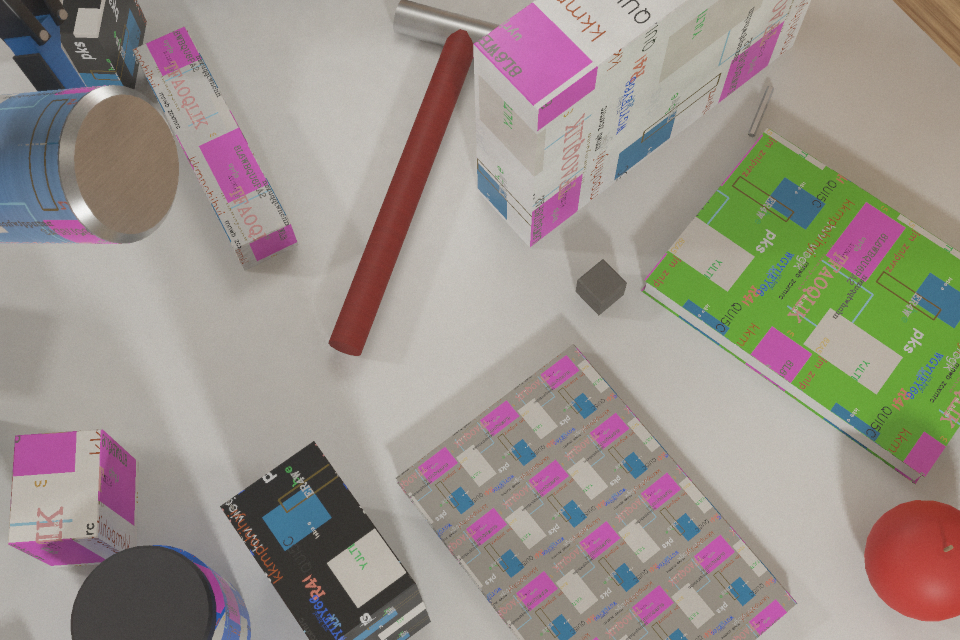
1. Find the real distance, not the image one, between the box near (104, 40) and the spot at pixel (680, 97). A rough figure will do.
16 inches
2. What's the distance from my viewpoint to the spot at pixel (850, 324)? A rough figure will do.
34 inches
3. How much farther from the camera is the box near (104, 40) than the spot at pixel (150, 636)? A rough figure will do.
7 inches
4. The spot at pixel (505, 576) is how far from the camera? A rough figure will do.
31 inches
